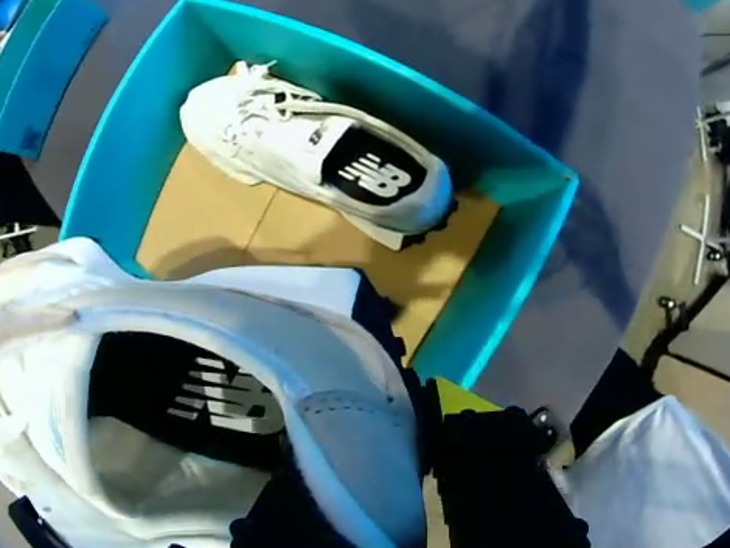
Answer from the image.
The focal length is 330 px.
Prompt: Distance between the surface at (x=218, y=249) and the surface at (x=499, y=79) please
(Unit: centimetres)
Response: 37.0 cm

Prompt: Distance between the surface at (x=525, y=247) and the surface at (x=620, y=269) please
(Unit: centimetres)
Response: 22.8 cm

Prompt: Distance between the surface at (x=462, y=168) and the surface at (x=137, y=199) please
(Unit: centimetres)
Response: 35.5 cm

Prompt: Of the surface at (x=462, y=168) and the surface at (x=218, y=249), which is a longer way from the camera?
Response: the surface at (x=218, y=249)

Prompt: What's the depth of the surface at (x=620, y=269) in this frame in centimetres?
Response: 31.4 cm

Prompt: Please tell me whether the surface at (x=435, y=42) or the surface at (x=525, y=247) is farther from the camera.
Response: the surface at (x=435, y=42)

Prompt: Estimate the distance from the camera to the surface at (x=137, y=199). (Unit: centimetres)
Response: 30.6 cm

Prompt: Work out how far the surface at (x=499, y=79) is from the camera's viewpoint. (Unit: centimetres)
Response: 30.3 cm

